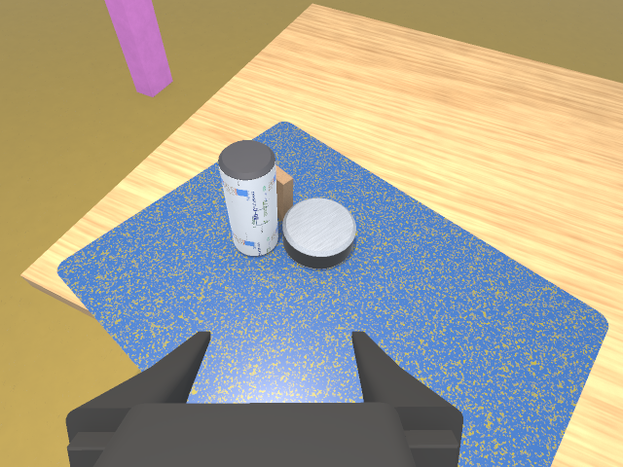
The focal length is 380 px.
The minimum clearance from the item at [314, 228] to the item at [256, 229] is 0.5 centimeters.
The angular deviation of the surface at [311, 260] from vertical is 1 degree.
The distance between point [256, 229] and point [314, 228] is 6.9 centimeters.
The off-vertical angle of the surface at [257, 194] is 0 degrees.
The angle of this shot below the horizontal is 53 degrees.
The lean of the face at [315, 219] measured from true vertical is 90 degrees.
